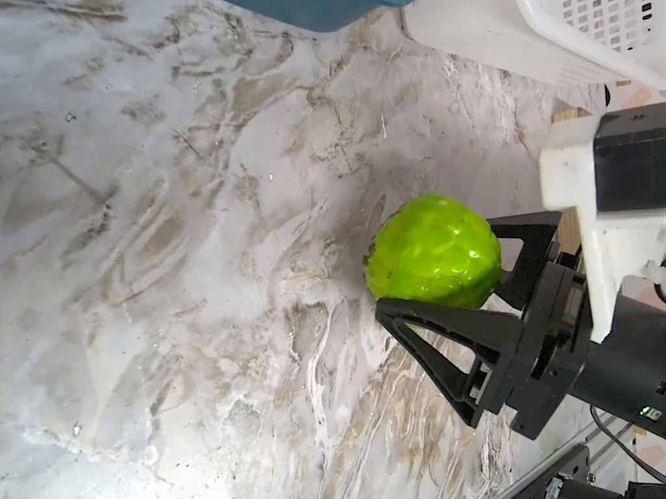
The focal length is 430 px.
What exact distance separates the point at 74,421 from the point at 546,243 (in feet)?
0.847

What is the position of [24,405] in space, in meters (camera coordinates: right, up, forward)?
(-0.123, -0.059, 0.167)

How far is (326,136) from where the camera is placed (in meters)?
0.283

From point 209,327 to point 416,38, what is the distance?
9.85 inches

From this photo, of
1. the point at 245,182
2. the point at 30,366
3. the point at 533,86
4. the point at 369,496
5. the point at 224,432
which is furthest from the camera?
the point at 533,86

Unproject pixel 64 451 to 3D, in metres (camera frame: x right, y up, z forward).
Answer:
(-0.112, -0.079, 0.174)

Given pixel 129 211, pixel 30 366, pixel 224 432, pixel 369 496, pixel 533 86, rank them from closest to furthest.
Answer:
1. pixel 30 366
2. pixel 129 211
3. pixel 224 432
4. pixel 369 496
5. pixel 533 86

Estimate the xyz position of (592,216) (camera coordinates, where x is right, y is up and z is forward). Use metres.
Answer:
(0.101, 0.011, 0.172)

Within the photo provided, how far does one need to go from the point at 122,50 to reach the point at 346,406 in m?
0.223

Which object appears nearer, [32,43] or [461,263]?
[32,43]

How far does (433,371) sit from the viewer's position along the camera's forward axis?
242 mm

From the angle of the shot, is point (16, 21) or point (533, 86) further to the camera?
point (533, 86)

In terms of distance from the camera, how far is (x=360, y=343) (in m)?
0.290

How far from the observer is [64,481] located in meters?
0.173

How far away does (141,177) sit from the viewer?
0.204 metres

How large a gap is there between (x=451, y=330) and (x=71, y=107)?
19.7 cm

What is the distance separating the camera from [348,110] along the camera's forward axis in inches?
11.71

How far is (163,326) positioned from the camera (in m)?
0.205

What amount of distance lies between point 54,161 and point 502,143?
0.382 m

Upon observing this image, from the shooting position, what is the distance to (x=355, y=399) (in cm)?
28.4

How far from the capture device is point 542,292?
21.9cm

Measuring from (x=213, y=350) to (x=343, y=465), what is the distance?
0.119 metres

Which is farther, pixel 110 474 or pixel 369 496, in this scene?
pixel 369 496
